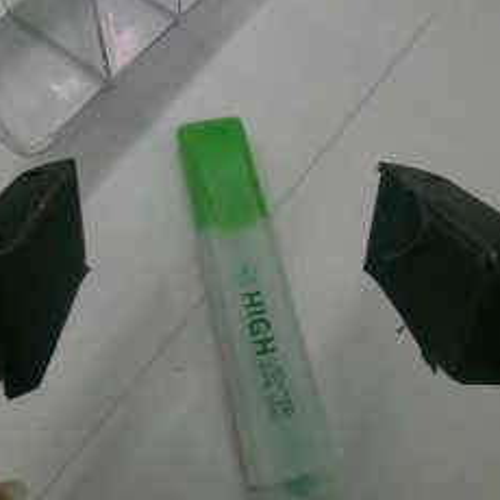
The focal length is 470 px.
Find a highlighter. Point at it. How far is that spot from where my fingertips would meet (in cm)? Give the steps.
Where the fingertips would meet: pixel (216, 219), depth ≈ 10.8 cm
Highlighter: pixel (283, 431), depth ≈ 12.6 cm
Forward = object depth − fingertip depth = 12.6 − 10.8 = 1.8 cm
Right of the fingertips ≈ 1.9 cm
Down from the fingertips ≈ 5.6 cm
Straight-line distance = √(forward² + right² + down²) = √(1.8² + 1.9² + 5.6²) = 6.2 cm
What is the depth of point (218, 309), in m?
0.144
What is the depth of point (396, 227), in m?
0.099
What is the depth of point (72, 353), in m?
0.148
